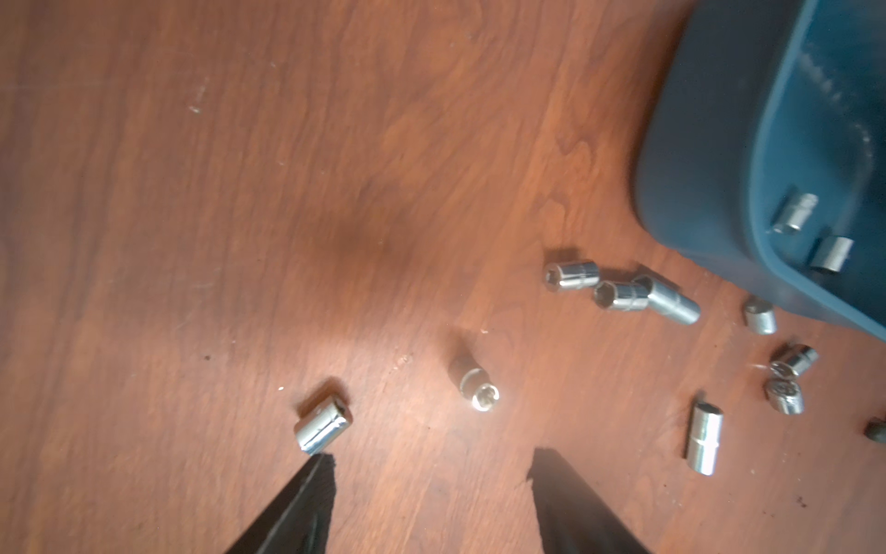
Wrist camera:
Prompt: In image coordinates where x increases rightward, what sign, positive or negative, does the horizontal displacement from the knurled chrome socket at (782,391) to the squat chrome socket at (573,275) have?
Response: negative

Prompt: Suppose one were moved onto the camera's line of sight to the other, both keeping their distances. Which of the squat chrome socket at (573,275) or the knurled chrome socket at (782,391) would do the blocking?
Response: the squat chrome socket

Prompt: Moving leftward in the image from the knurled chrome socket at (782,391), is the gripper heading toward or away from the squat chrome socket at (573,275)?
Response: toward

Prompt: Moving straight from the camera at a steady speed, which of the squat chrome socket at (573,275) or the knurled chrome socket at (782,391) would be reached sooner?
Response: the squat chrome socket

